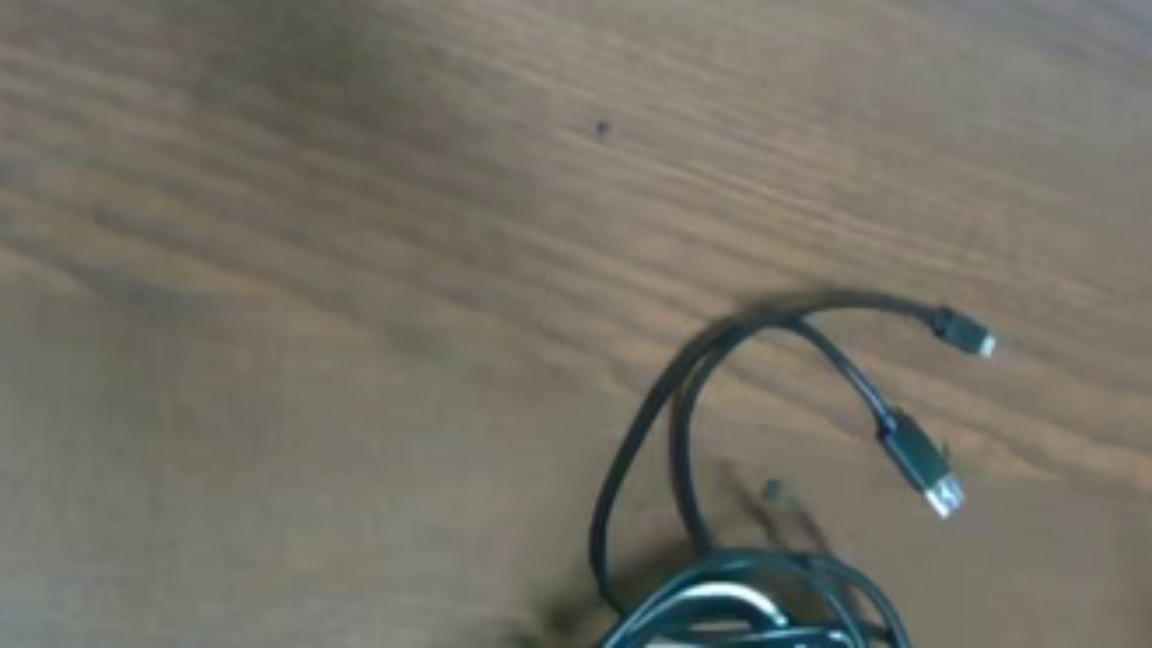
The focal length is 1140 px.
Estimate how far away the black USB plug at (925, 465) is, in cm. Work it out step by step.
Actual size ≈ 4.4 cm
Endpoints: (881, 421), (960, 500)
Size in pixels = √((960 - 881)² + (500 - 421)²) = 112 px
Distance = focal length × actual size / size in pixels = 1140 × 4.4 / 112 = 44.8 cm
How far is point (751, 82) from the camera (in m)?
0.43
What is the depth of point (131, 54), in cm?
34.4
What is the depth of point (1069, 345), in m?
0.48
